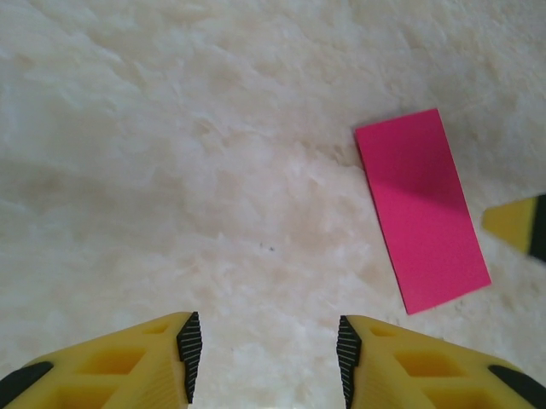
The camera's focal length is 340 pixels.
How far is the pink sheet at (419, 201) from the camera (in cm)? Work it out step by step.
Real size ≈ 19.5 cm
Edges: (394, 119), (450, 300)
Apparent size = √((450 - 394)² + (300 - 119)²) = 189 px
Distance from the camera = focal length × real size / apparent size = 340 × 19.5 / 189 = 35.1 cm
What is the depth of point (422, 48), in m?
0.414
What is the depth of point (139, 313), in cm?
22.2
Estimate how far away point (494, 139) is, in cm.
45.4
